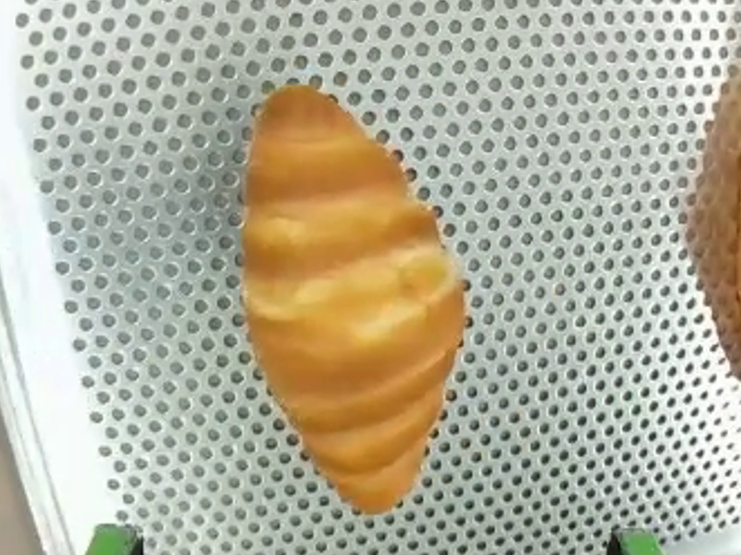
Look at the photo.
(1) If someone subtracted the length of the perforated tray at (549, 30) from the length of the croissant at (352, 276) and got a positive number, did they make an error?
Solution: yes
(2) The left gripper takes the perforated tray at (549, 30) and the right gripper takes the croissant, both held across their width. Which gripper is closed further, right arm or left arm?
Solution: right arm
